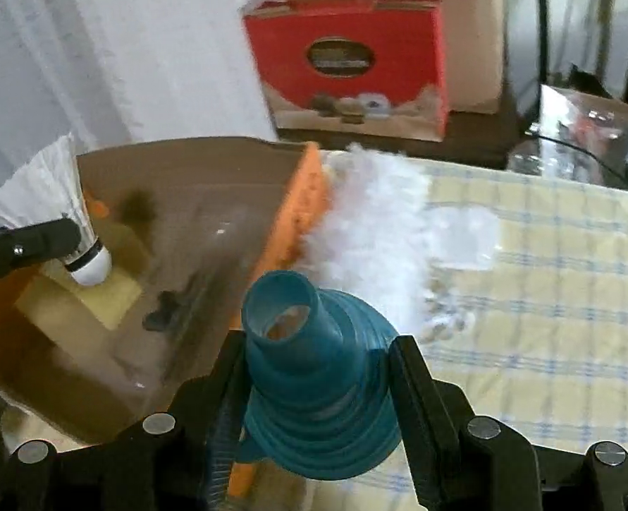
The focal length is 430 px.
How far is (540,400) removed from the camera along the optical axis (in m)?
0.250

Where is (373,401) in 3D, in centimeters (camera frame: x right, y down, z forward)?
(1.6, 4.1, 11.5)

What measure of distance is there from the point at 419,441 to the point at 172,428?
0.051 m

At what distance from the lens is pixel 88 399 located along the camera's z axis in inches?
12.49

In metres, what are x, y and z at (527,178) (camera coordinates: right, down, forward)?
(0.204, -0.071, 0.375)

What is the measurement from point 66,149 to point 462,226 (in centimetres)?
29.0

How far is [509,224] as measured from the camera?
13.64 inches

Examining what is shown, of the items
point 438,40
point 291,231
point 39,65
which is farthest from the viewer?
point 438,40

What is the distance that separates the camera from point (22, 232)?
171mm

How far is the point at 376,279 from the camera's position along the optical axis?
0.270 metres

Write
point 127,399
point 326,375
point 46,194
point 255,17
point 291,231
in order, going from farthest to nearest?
point 255,17 → point 127,399 → point 291,231 → point 46,194 → point 326,375

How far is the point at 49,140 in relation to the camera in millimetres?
479

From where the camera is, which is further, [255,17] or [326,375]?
[255,17]

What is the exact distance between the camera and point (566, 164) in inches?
22.15

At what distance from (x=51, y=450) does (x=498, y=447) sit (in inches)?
3.46

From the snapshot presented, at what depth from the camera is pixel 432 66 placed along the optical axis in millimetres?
601

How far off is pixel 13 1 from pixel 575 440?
2.091 ft

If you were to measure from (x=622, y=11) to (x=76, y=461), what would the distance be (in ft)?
3.823

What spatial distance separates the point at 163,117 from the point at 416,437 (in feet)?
1.694

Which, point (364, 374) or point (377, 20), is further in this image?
point (377, 20)

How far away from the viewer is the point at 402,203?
318 mm

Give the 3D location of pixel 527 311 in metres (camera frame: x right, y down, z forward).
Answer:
(0.158, 0.043, 0.294)

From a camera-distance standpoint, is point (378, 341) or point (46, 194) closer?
point (378, 341)
